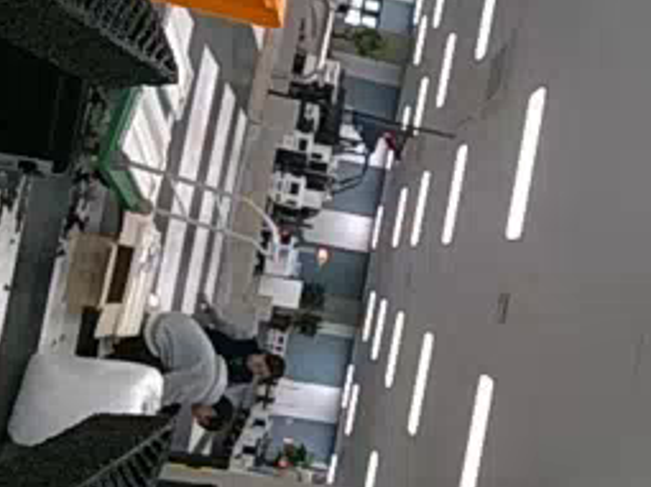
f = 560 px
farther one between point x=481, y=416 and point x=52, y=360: Point x=481, y=416
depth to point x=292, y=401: 12.4m
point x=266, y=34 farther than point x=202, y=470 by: 3.6m
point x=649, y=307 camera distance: 2.5m
